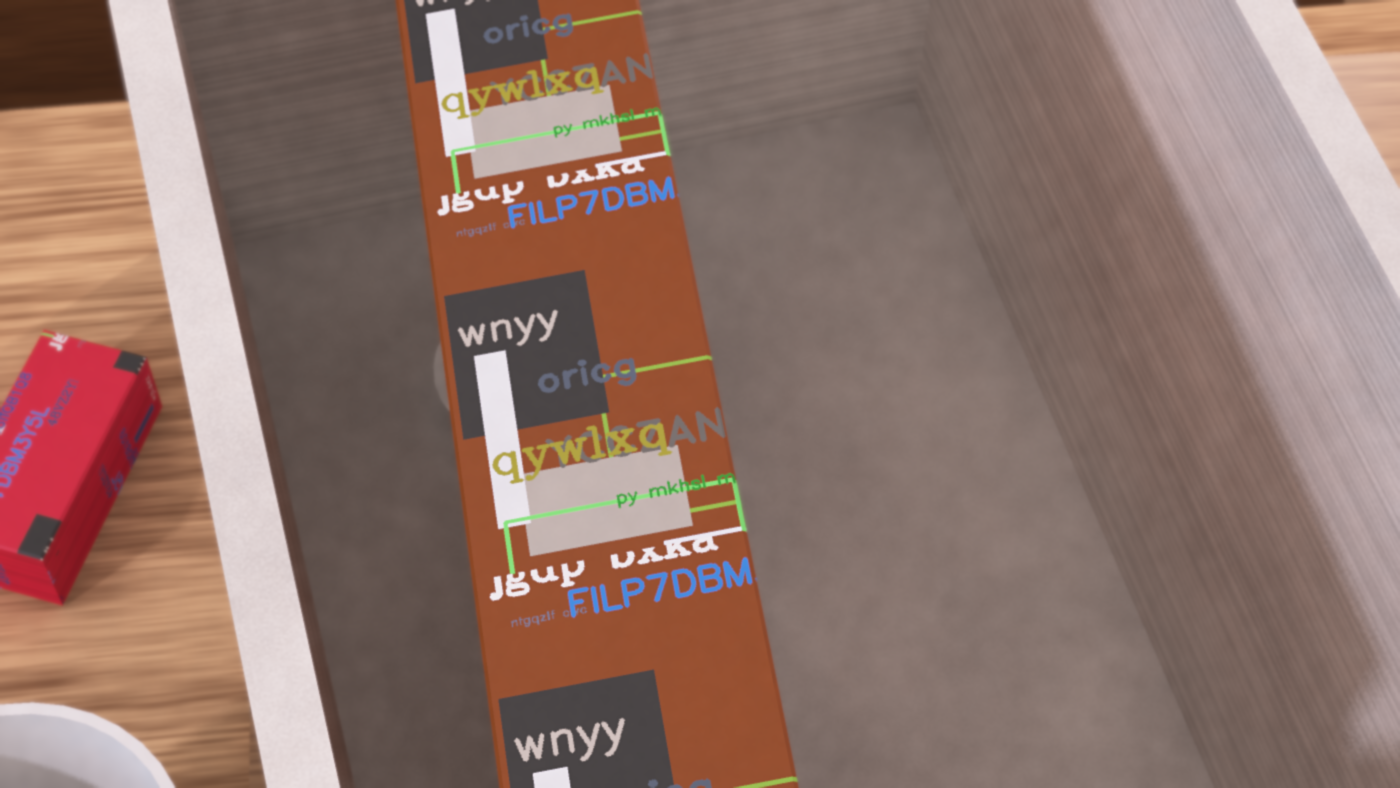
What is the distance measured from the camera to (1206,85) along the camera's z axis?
21.81 inches

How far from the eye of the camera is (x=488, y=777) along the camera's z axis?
65.3 cm

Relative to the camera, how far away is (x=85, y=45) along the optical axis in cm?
121.8

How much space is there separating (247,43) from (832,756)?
10.56 inches

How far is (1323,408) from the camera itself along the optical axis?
0.53 m

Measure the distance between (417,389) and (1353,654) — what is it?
30.8 centimetres

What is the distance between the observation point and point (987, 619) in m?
0.68

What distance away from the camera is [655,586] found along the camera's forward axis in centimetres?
43.4

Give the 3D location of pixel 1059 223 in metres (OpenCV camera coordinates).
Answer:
(0.105, -0.050, 0.677)

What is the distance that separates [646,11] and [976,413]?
0.532ft

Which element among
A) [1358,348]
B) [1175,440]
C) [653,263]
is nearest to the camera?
[653,263]

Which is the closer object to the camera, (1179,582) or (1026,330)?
(1179,582)

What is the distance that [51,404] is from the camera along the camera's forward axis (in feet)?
2.25

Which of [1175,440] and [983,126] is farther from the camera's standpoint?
[983,126]

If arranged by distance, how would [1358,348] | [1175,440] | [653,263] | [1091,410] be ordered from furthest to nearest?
1. [1091,410]
2. [1175,440]
3. [1358,348]
4. [653,263]

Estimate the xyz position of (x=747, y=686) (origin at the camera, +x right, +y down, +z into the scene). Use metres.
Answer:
(0.009, 0.054, 0.422)

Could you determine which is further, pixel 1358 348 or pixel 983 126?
pixel 983 126

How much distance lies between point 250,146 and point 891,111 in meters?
0.22

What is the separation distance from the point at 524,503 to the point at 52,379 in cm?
29.4

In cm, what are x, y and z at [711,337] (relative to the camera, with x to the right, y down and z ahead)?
(0.4, -1.8, 73.6)

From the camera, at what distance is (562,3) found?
0.51 metres

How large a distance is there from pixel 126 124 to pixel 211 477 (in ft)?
1.18

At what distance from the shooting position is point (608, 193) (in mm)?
480
